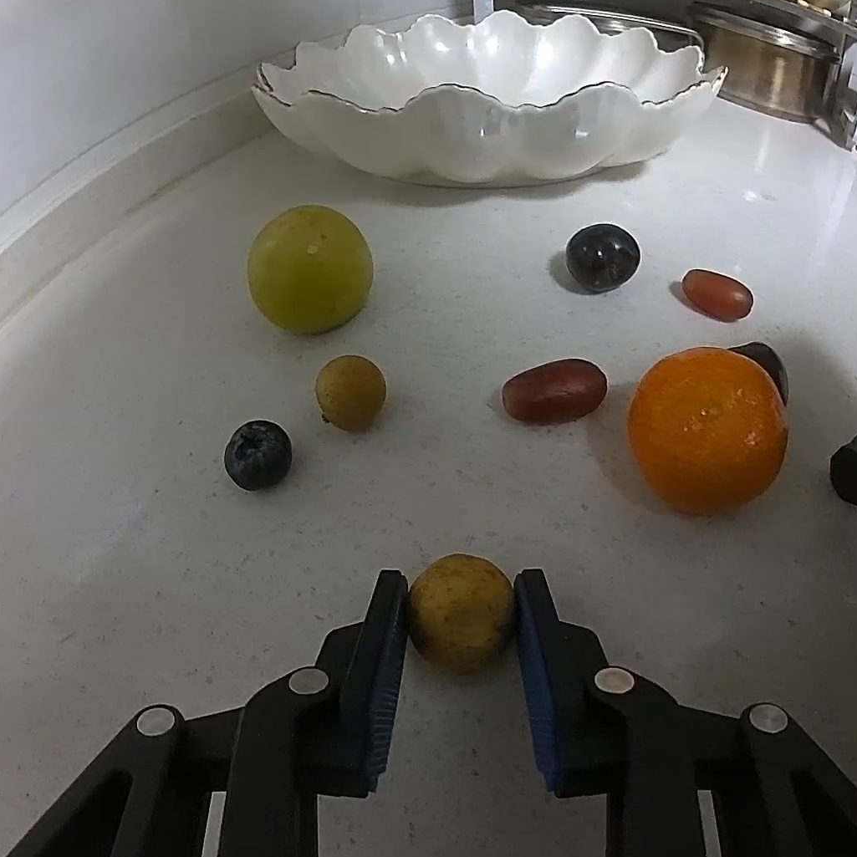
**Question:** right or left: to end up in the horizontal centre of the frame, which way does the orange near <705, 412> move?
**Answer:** left

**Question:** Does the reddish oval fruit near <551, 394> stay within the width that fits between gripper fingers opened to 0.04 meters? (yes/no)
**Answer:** Yes

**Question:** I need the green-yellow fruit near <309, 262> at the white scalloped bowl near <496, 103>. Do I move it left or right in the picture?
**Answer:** right

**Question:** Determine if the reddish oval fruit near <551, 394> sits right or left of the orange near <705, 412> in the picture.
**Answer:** left

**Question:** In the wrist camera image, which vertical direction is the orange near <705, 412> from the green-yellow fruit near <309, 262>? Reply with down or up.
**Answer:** down

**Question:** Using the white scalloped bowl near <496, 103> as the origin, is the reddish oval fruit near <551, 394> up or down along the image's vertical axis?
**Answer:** down

